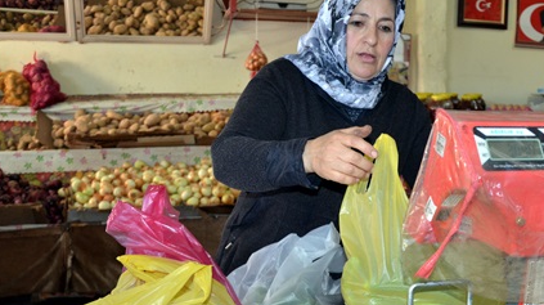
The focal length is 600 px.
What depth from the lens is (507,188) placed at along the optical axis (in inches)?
25.6

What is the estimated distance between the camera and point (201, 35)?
4.73 m

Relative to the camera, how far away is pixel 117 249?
3.82 meters

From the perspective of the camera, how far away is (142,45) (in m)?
4.90

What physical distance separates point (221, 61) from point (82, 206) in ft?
5.72

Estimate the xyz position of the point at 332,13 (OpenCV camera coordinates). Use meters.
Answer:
(0.17, -0.40, 1.72)

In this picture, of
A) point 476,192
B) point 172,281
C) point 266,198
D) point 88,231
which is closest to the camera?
point 476,192

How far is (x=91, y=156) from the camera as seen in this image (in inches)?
171

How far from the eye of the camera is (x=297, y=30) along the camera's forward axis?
5.15 metres

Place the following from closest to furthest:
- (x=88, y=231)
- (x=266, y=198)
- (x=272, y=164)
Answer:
(x=272, y=164)
(x=266, y=198)
(x=88, y=231)

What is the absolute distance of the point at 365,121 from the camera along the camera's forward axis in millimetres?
1764

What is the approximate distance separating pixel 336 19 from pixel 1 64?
3.79 m

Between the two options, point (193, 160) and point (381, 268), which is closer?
point (381, 268)

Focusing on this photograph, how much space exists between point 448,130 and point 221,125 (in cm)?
385

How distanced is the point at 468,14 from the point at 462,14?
0.07 metres

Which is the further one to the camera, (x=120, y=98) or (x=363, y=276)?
(x=120, y=98)

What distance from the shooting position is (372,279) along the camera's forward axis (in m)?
1.11

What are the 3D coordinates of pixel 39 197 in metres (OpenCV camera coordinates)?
(-1.54, 0.30, 4.11)

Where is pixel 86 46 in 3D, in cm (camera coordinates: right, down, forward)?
(-144, -82, 483)

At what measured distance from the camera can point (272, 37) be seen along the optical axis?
16.7 ft

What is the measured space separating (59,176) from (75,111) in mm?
506

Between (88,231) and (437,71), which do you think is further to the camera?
(437,71)

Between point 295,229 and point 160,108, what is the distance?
3175 millimetres
